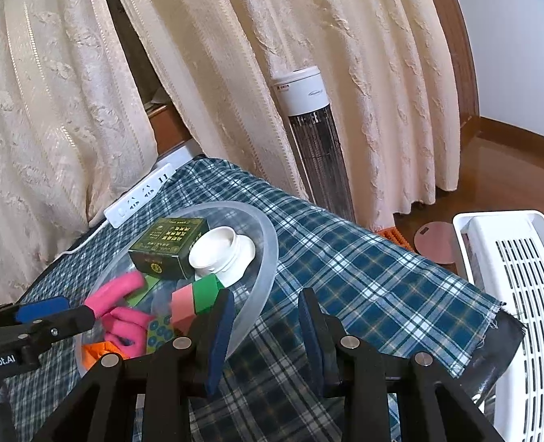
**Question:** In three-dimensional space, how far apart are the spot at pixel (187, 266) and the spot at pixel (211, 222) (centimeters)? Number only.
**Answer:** 6.8

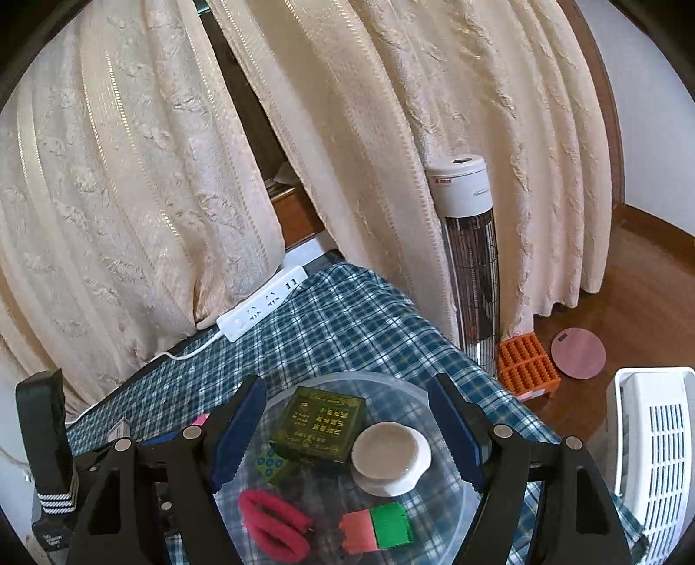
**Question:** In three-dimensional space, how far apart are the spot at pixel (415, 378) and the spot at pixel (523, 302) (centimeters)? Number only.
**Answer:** 71.0

